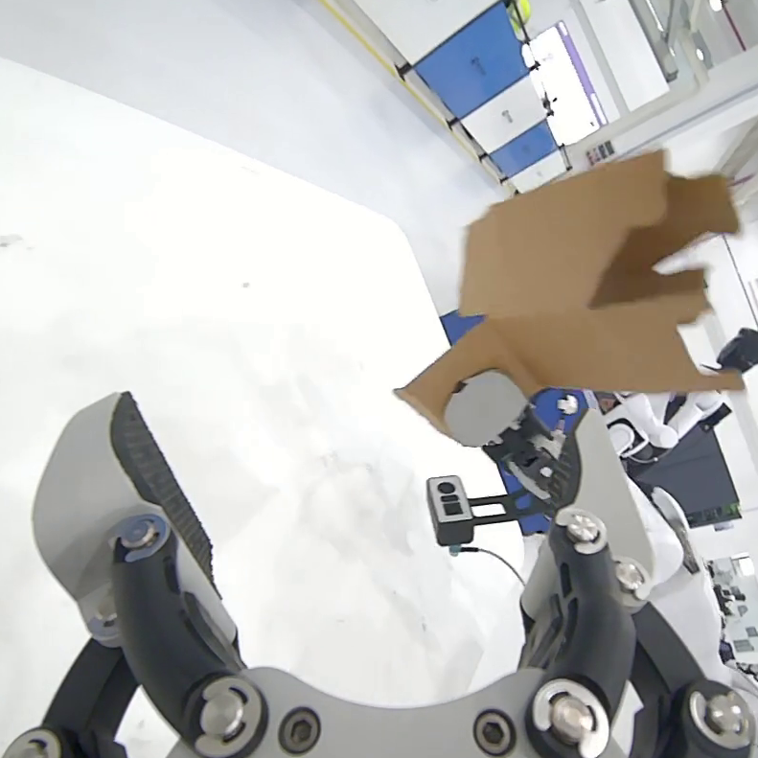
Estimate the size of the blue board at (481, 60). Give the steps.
Physical size ≈ 85.8 cm
Edges: (437, 93), (515, 36)
Size in pixels = sqrt((515 - 437)^2 + (93 - 36)^2) = 97 px
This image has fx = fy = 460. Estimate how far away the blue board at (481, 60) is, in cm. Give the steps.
Depth = focal length * physical size / size in pixels = 460 * 85.8 / 97 = 406.9 cm
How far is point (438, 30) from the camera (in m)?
3.796
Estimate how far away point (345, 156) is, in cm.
248.4
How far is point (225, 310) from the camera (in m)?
0.359
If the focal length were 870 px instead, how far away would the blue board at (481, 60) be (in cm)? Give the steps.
Depth = focal length * physical size / size in pixels = 870 * 85.8 / 97 = 769.5 cm
